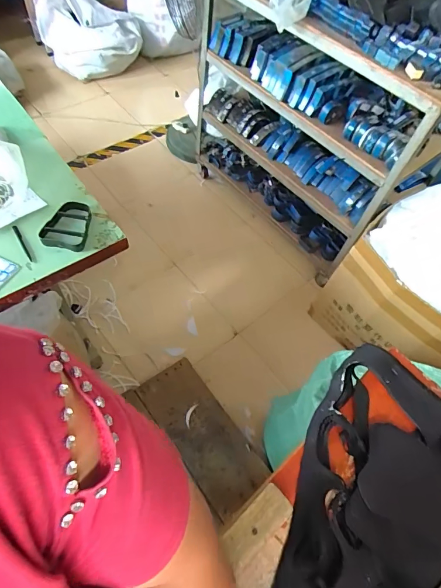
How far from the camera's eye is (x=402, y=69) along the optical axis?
112.6 centimetres

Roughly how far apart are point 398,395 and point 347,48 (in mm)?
1177

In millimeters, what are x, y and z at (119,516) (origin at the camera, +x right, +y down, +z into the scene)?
(-62, 137, 223)

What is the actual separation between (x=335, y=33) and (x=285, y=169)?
0.623 meters

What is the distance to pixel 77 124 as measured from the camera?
87.20 inches

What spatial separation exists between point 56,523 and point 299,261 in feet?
5.945

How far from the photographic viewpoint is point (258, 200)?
199.5 cm

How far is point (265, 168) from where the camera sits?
6.023 feet

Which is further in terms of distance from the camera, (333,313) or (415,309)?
(333,313)

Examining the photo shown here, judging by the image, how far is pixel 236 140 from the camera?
1.849 metres

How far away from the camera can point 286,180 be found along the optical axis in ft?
5.848

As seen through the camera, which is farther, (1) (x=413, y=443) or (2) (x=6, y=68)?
(2) (x=6, y=68)

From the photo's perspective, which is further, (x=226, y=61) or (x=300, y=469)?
(x=226, y=61)

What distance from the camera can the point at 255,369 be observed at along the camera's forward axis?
1639mm

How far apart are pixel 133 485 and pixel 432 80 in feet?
4.402

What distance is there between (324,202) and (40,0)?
188.3cm

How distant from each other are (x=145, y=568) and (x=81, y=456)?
126mm

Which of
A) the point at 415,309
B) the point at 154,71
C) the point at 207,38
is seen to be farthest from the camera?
the point at 154,71

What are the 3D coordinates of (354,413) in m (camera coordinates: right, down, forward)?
(0.201, 0.179, 0.543)

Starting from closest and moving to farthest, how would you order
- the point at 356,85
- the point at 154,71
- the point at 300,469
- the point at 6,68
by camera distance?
the point at 300,469 < the point at 356,85 < the point at 6,68 < the point at 154,71

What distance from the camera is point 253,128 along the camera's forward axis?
176.4 centimetres

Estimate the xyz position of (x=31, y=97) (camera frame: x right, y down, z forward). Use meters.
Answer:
(-1.105, -1.153, 2.124)

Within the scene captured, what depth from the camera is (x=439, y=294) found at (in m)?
1.160
